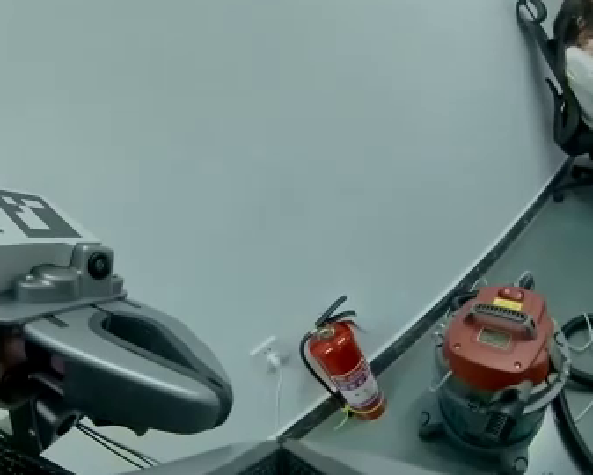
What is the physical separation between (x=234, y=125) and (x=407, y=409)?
3.194 ft

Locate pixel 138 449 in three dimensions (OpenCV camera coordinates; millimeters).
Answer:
(-491, 619, 551)

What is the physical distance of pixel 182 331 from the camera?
14.7 centimetres

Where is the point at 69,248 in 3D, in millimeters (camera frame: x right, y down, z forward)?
(-136, -1, 131)

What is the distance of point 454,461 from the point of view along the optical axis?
1.691ft

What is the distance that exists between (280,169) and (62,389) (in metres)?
0.611

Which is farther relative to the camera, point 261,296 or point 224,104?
point 261,296

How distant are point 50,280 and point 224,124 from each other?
1.775 feet

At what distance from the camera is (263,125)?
612 mm

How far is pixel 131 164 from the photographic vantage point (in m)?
0.505

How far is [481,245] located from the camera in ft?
3.470

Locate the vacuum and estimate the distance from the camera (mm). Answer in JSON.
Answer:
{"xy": [495, 366], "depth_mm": 367}

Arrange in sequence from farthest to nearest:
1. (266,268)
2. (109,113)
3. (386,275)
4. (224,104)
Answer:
(386,275)
(266,268)
(224,104)
(109,113)

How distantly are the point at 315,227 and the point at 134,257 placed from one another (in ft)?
1.456

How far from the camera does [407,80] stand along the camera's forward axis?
763 mm

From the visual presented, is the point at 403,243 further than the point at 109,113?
Yes

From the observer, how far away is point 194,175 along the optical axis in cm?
56.3

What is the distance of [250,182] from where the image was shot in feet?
2.028
